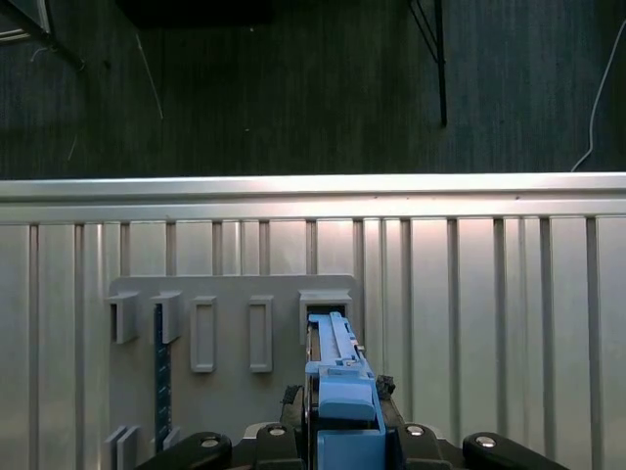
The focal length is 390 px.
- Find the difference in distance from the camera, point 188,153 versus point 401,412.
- about 32.7 in
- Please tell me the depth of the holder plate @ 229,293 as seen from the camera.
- about 12.4 in
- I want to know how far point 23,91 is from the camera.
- about 45.8 in
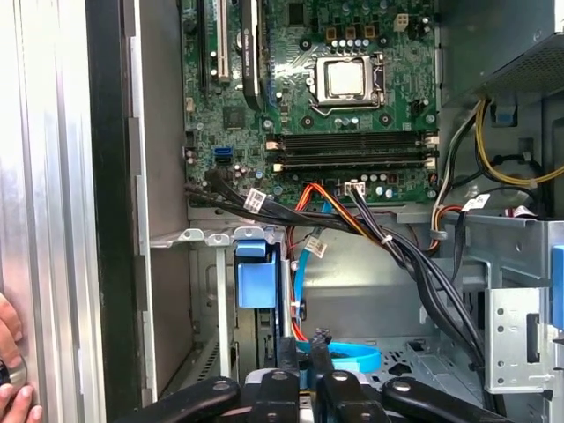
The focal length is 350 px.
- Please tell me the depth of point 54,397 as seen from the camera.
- about 14.6 in
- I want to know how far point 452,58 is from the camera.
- about 12.6 in
